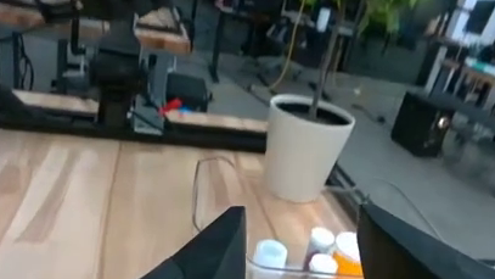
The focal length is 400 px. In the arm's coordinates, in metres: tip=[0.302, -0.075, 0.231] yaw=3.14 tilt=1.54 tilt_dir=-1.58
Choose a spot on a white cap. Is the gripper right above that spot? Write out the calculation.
White cap: at (346, 240)
Going straight down, the gripper lands: below the image
Error right in the image ≈ 0.112 m
Error up in the image ≈ 0.267 m
Image right, in the arm's axes = (cos(yaw), sin(yaw)) = (cos(3.14), sin(3.14)) = (-1.000, 0.002)
Image up, in the arm's axes = (-sin(yaw), cos(yaw)) = (-0.002, -1.000)
Move = error right × image right + error up × image up = 0.112 × (-1.000, 0.002) + 0.267 × (-0.002, -1.000) = (-0.113, -0.267) m
Target = tip + move = (0.302, -0.075) + (-0.113, -0.267) = (0.189, -0.342) m
Distance to move = √((-0.113)² + (-0.267)²) = 0.290 m
Lined up (within 0.02 m)? 0.290 ≥ 0.02, so no
